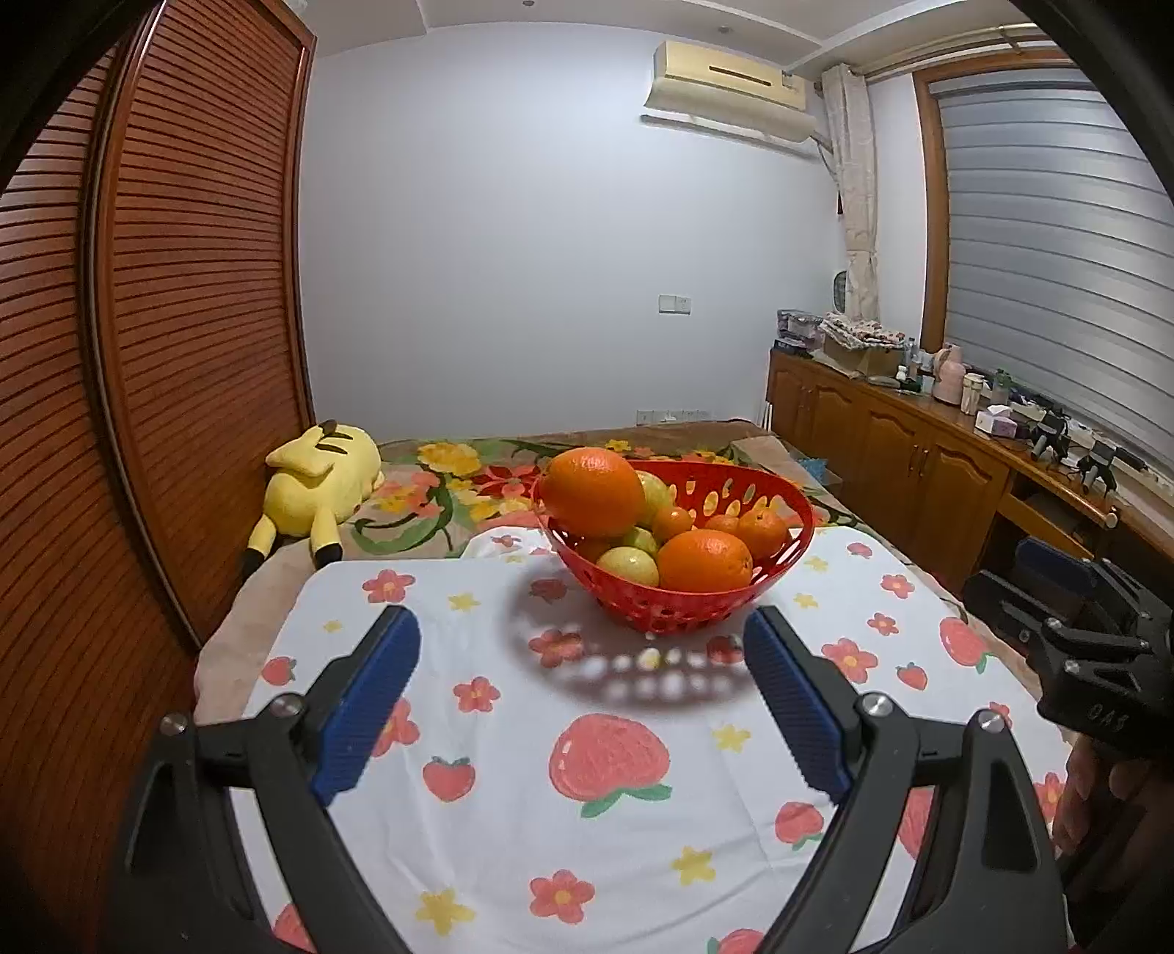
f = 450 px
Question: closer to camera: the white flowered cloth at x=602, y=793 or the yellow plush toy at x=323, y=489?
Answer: the white flowered cloth

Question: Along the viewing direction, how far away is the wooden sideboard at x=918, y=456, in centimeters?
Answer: ~133.1 centimeters

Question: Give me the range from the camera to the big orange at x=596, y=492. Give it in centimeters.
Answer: ~37.7 centimeters

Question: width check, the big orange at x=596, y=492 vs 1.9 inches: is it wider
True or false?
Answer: true

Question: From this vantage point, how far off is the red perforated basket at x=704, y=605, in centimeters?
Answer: ~30.4 centimeters

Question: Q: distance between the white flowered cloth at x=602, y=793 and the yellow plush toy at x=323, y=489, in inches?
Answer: ~35.4 inches

